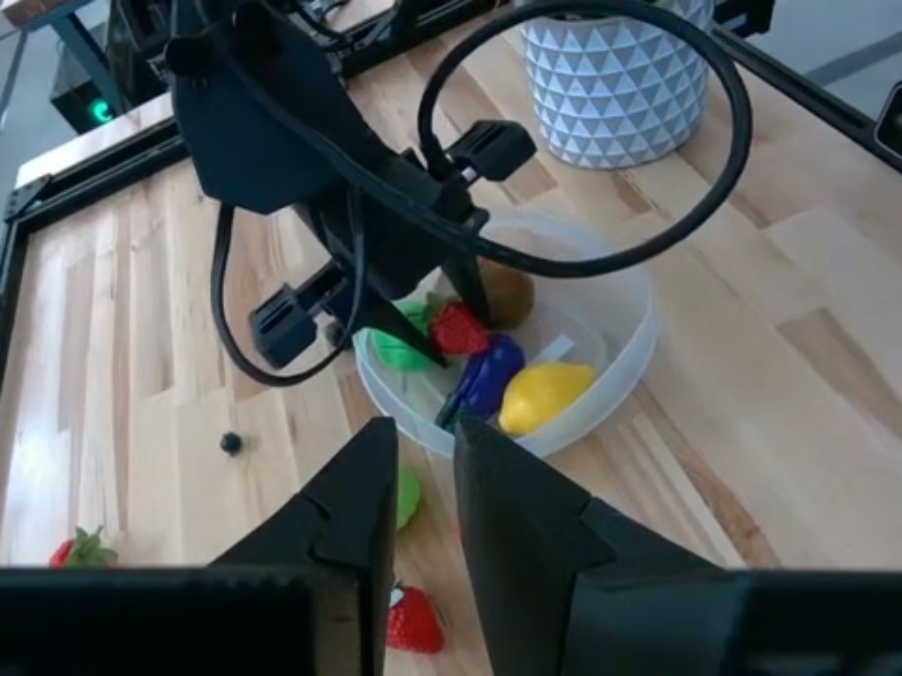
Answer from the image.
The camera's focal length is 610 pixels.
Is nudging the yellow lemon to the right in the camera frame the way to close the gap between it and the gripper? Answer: no
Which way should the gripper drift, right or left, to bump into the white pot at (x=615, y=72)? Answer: right
